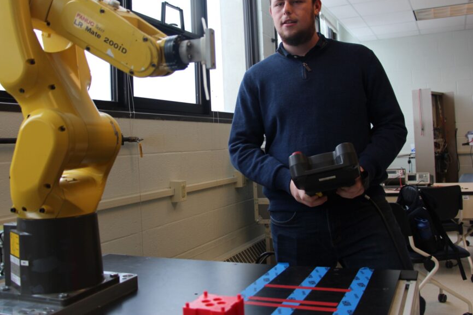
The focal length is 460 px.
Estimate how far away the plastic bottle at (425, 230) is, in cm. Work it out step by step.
Endpoints: (421, 218), (427, 239)
Physical size ≈ 15.0 cm
Apparent size = √((427 - 421)² + (239 - 218)²) = 22 px
Distance = focal length × physical size / apparent size = 460 × 15.0 / 22 = 313.6 cm
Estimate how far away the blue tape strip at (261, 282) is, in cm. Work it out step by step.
Endpoints: (243, 299), (287, 263)
Physical size ≈ 11.5 cm
Apparent size = √((287 - 243)² + (299 - 263)²) = 57 px
Distance = focal length × physical size / apparent size = 460 × 11.5 / 57 = 92.8 cm
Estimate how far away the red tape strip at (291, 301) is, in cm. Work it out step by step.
Endpoints: (246, 299), (336, 306)
Physical size ≈ 16.1 cm
Apparent size = √((336 - 246)² + (306 - 299)²) = 90 px
Distance = focal length × physical size / apparent size = 460 × 16.1 / 90 = 82.3 cm
